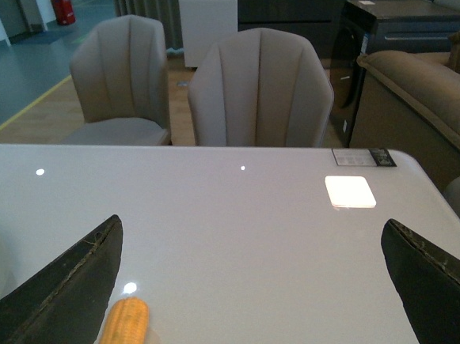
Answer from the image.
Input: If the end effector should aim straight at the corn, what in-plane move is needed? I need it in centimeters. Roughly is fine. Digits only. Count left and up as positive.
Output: +13, -29
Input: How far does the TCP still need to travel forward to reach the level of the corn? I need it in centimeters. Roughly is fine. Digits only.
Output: 14
